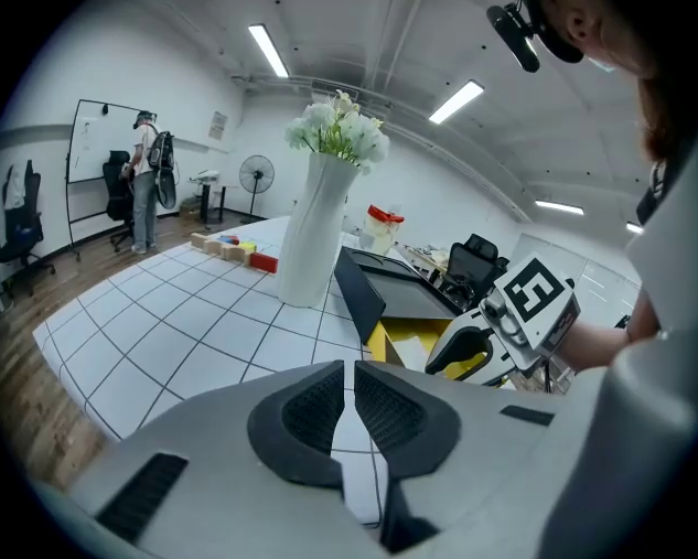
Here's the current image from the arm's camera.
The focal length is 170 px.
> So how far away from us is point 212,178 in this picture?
2.16 metres.
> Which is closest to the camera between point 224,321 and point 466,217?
Point 224,321.
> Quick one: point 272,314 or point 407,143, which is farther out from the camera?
Point 407,143.
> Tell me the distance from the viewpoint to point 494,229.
3.67 metres.
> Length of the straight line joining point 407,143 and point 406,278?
4.12 metres.
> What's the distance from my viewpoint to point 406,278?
0.40 metres.
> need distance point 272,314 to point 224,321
0.07 metres.
